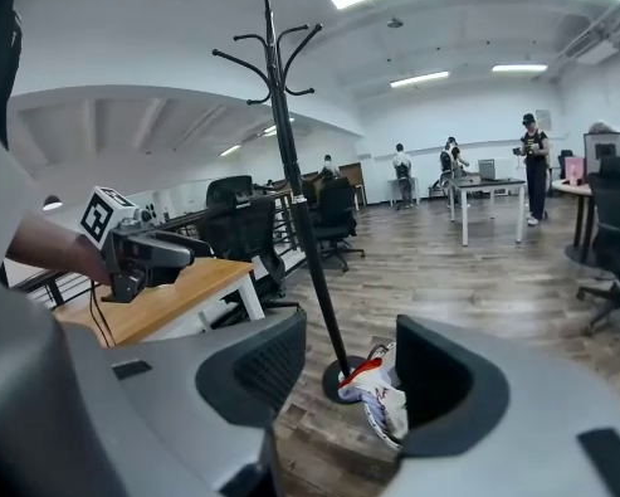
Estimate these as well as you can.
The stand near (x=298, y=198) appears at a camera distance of 62.4 centimeters.
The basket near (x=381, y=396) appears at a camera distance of 50.1 centimeters.
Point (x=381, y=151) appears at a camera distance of 456.8 centimeters.
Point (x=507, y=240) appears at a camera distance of 153.1 centimeters.
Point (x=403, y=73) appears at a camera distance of 284.9 centimeters.
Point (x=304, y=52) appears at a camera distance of 236.2 centimeters.
